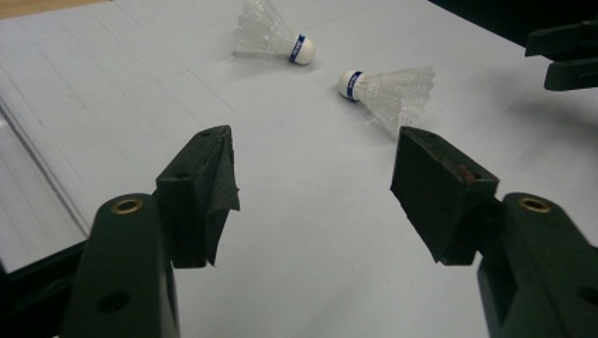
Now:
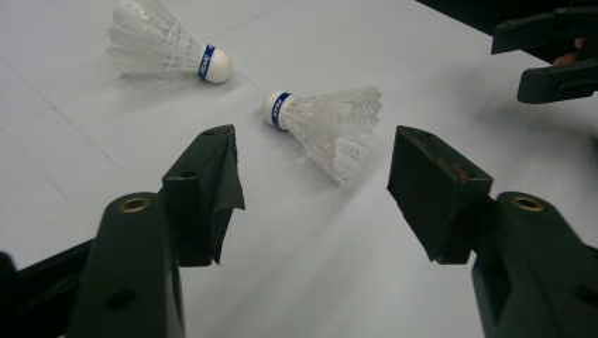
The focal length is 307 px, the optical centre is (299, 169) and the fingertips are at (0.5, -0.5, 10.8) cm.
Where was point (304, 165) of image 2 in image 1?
[369, 127]
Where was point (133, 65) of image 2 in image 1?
[245, 45]
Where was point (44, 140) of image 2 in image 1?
[185, 90]
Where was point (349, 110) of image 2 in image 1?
[406, 87]
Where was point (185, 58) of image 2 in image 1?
[281, 43]
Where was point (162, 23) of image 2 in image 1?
[273, 15]
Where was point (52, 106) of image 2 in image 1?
[188, 69]
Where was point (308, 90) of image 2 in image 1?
[376, 71]
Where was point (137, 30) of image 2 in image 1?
[257, 18]
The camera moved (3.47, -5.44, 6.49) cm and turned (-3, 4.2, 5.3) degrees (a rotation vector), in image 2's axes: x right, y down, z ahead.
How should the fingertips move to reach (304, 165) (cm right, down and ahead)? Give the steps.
In image 1: (369, 127)
Lens distortion: small
With the camera's turn undone = (369, 127) rotated by (3, -4.2, -5.3) degrees = (341, 106)
Shift in y = 106 - 165 = -59 px
Pixels from centre = 106 - 169 = -63 px
Depth = (focal length * move down - pixels from centre * move ahead) / shift = (307 * (-5.44) - (-63) * 6.49) / (-59) = (-1670.08 - (-408.87)) / (-59) = -1261.21 / (-59) = 21.4 cm
Right of the camera = (x - centre x) * depth / focal length = (304 - 299) * 21.4 / 307 = 0.3 cm
Down from the camera = (y - centre y) * depth / focal length = (165 - 169) * 21.4 / 307 = -0.3 cm
From the fingertips = (right, down, depth) - fingertips = (0.3, -0.3, 21.4) - (0.5, -0.5, 10.8) = (-0.2, 0.2, 10.6) cm
Between the fingers? no
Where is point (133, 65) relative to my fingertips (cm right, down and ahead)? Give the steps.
In image 1: (245, 45)
Lens distortion: small
With the camera's turn undone = (245, 45) rotated by (3, -4.2, -5.3) degrees = (207, 30)
Shift in x = 207 - 133 = 74 px
Pixels from centre = 207 - 299 = -92 px
Depth = (focal length * move right - pixels from centre * move ahead) / shift = (307 * 3.47 - (-92) * 6.49) / 74 = (1065.29 - (-597.08)) / 74 = 1662.37 / 74 = 22.5 cm
Right of the camera: about -12.3 cm
Down from the camera: about -7.7 cm
From the fingertips = (right, down, depth) - fingertips = (-12.3, -7.7, 22.5) - (0.5, -0.5, 10.8) = (-12.8, -7.2, 11.7) cm
Between the fingers? no
